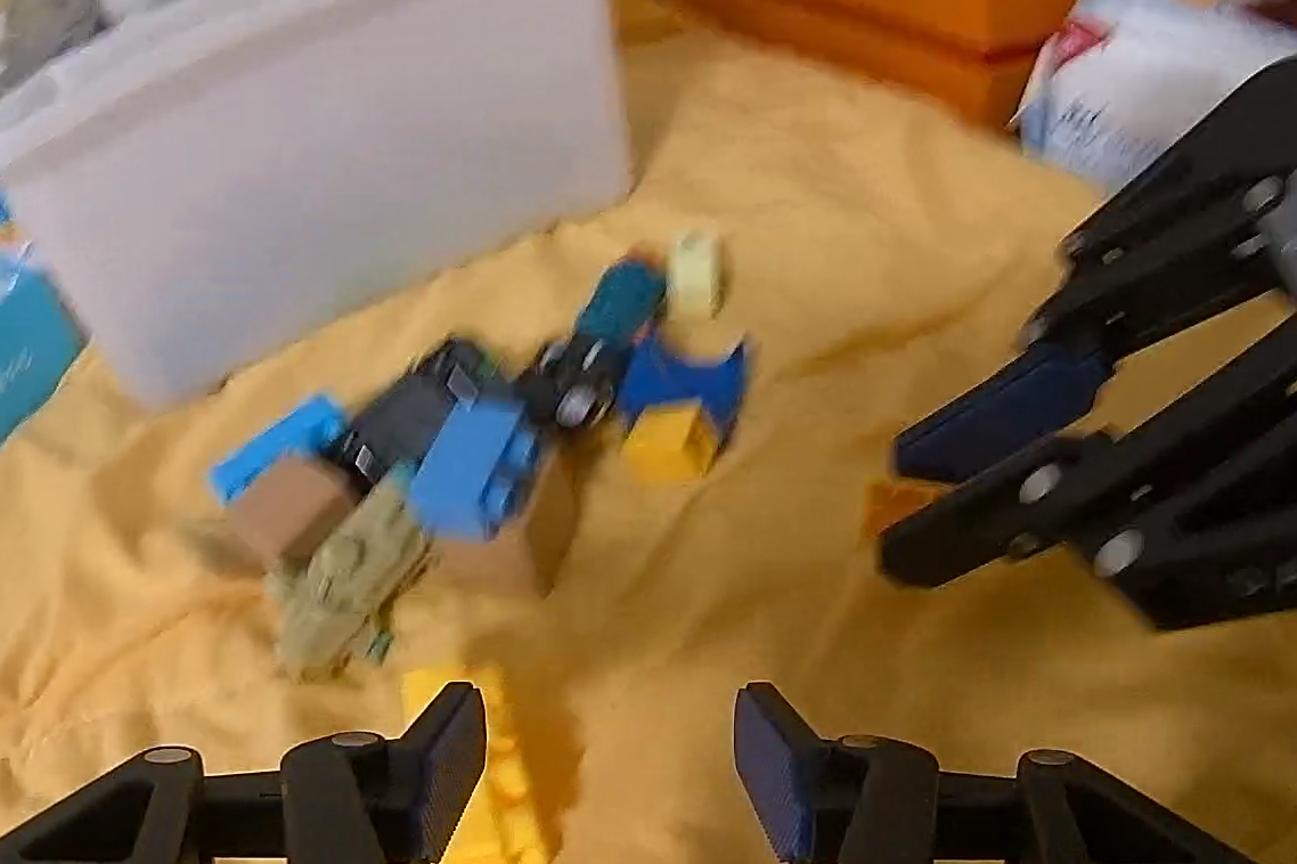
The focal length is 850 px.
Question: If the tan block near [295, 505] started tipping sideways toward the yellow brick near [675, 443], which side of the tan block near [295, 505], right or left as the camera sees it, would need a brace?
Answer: right

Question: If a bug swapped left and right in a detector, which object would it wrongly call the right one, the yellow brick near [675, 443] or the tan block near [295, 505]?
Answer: the tan block

